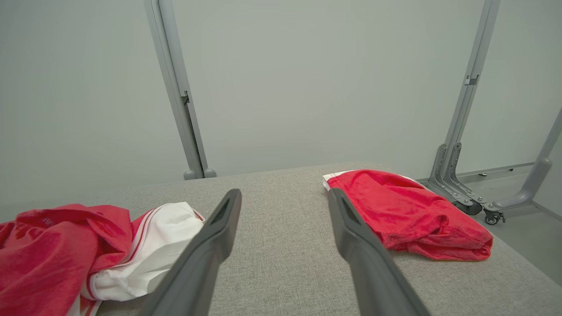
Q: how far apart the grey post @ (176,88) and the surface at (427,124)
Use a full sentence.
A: In the real scene, the grey post @ (176,88) and the surface at (427,124) are separated by 90.4cm, point to point.
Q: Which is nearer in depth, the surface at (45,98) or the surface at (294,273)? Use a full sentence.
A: Checking the surface at (45,98) against the surface at (294,273), the one with less depth is the surface at (294,273).
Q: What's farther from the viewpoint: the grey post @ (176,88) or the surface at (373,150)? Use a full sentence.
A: Checking the grey post @ (176,88) against the surface at (373,150), the farther from the camera turns out to be the surface at (373,150).
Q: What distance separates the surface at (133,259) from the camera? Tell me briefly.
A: The depth of the surface at (133,259) is 20.4cm.
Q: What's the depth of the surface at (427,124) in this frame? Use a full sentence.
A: The distance from the camera to the surface at (427,124) is 82.5cm.
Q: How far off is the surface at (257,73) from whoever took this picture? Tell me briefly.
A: From the lens, the surface at (257,73) is about 65.8cm away.
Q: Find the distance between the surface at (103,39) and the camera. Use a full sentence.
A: From where the picture was taken, the surface at (103,39) is about 56.4cm away.
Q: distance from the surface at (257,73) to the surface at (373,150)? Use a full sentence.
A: Going straight from the surface at (257,73) to the surface at (373,150) covers 52.2cm.
